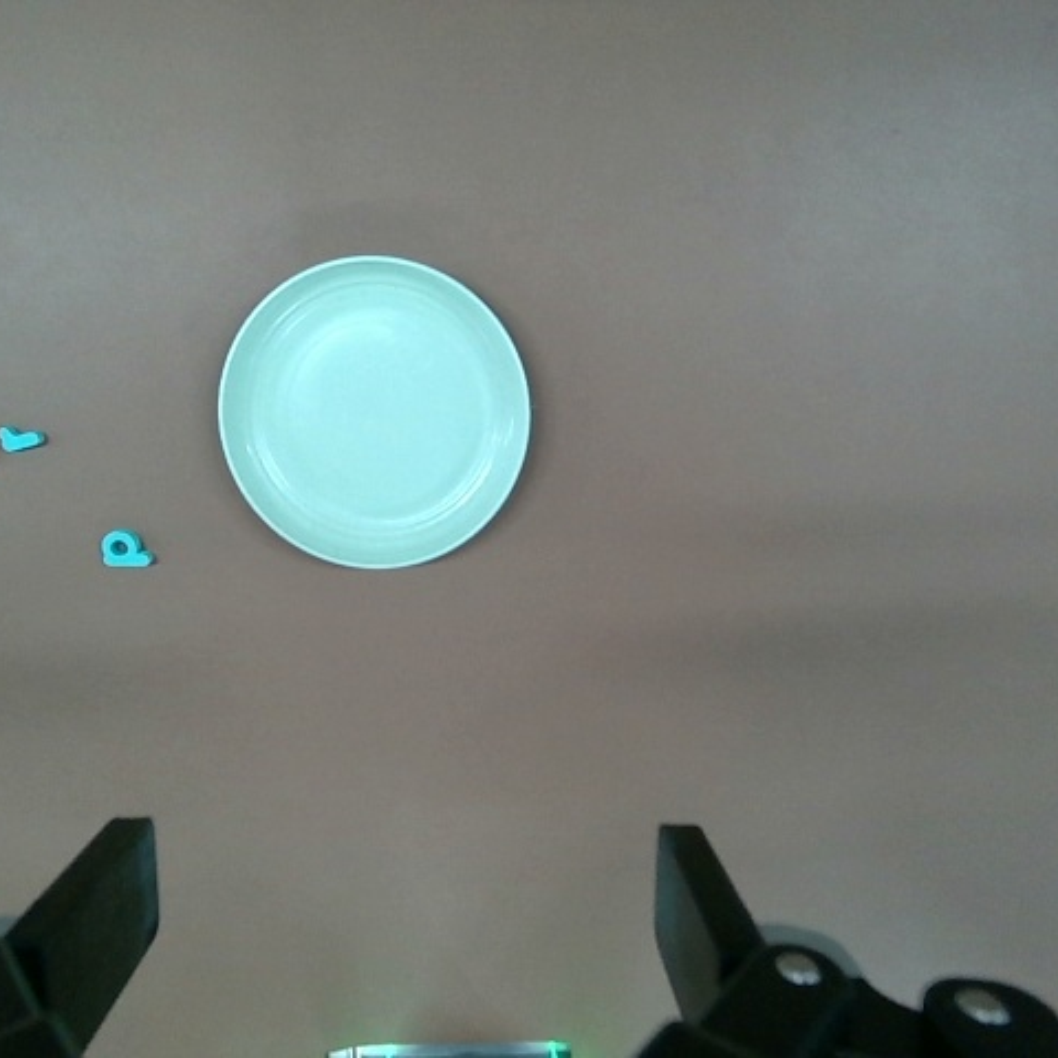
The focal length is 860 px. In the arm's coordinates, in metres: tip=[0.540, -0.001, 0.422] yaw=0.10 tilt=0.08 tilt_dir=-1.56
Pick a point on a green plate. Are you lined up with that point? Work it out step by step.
Green plate: at (378, 411)
Where the gripper would land: (452, 498)
Offset right in the picture: about -0.048 m
Offset up in the picture: about 0.058 m
Picture right, in the arm's axes = (cos(yaw), sin(yaw)) = (cos(0.10), sin(0.10)) = (0.995, 0.100)
Picture up, in the arm's axes = (-sin(yaw), cos(yaw)) = (-0.100, 0.995)
Move = offset right * picture right + offset up * picture up = -0.048 * (0.995, 0.100) + 0.058 * (-0.100, 0.995) = (-0.054, 0.053) m
New position = tip + move = (0.540, -0.001) + (-0.054, 0.053) = (0.486, 0.052) m
Length of the move = sqrt((-0.054)^2 + 0.053^2) = 0.076 m
Lined up (within 0.02 m)? 0.076 >= 0.02, so no
